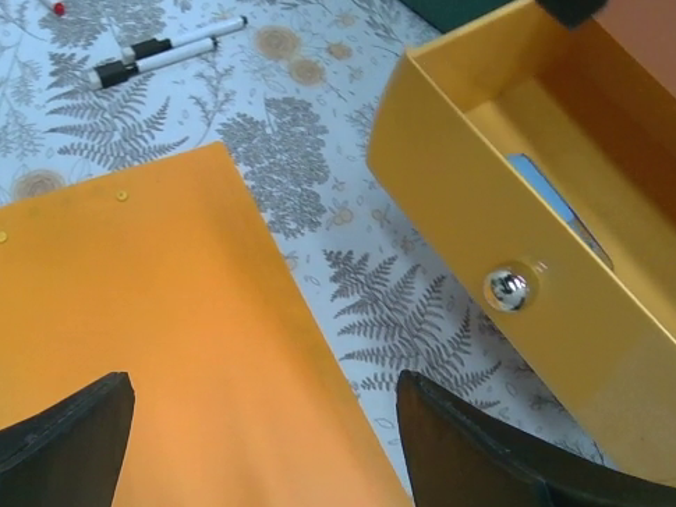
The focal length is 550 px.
Vertical direction of the orange folder near (259, 493) from the orange drawer near (619, 337) in the frame: down
In this picture, the orange drawer near (619, 337) is positioned, with respect to the orange folder near (259, 493), to the right.
With the orange drawer near (619, 337) as reference, camera depth of the orange folder near (259, 493): farther.
